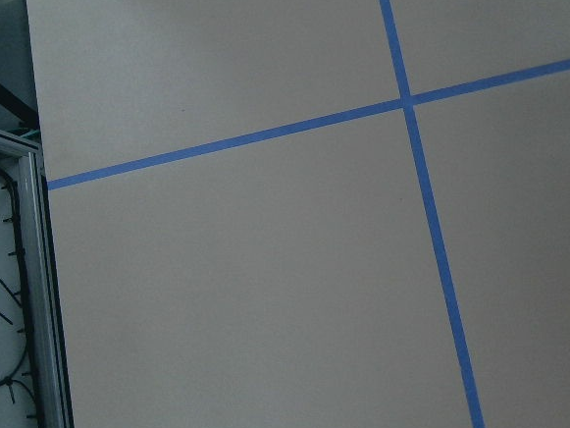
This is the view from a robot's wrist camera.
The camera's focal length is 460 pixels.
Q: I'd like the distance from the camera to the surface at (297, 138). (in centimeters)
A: 46.3 centimeters.
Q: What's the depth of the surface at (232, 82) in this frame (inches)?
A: 19.0 inches.
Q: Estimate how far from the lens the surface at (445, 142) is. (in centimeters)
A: 43.3 centimeters.
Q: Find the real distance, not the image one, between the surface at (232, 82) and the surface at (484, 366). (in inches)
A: 14.6 inches.
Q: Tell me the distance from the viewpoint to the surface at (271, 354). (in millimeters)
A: 446 millimeters.
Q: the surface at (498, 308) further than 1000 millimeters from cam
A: No.
